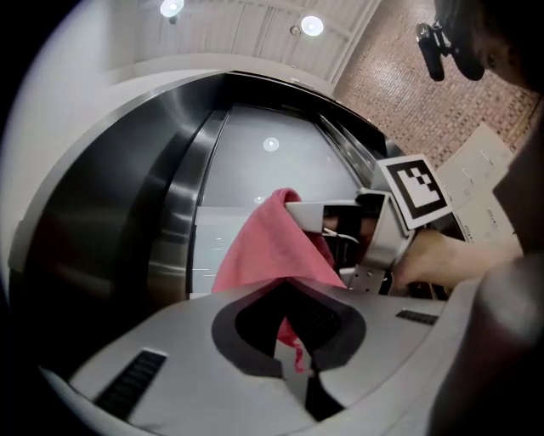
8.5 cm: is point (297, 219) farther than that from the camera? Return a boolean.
True

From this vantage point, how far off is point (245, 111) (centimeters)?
Approx. 68.2 cm

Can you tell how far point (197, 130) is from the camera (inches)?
Approx. 17.1 in

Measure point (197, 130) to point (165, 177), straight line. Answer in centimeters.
Approx. 31.7 cm

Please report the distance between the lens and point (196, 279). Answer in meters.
Approx. 0.212 m

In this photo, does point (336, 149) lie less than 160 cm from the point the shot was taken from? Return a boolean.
True

